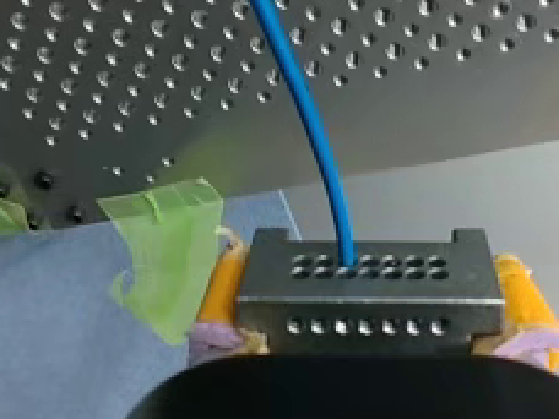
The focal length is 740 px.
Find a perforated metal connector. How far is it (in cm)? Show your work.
Position in the image: (403, 305)
Endpoints: (241, 292), (498, 292)
Size in the image = 498 − 241 = 257 px
Actual size ≈ 3.9 cm
Depth = focal length × actual size / size in the image = 740 × 3.9 / 257 = 11.2 cm
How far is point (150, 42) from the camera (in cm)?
34.4
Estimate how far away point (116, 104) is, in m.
0.372
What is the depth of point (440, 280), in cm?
11.5
